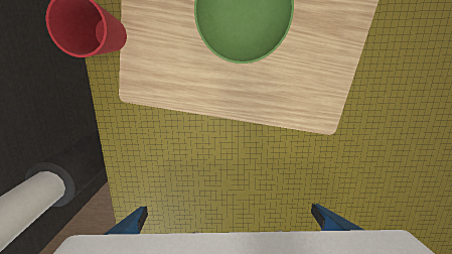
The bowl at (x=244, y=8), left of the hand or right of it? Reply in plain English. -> I'd say right.
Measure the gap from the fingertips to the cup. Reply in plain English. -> roughly 349 mm
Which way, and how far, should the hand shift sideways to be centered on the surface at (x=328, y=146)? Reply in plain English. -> 195 mm to the right to line up with the surface at (x=328, y=146).
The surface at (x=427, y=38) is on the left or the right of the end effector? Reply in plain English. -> Going by the photo, right.
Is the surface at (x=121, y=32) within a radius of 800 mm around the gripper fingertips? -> Yes
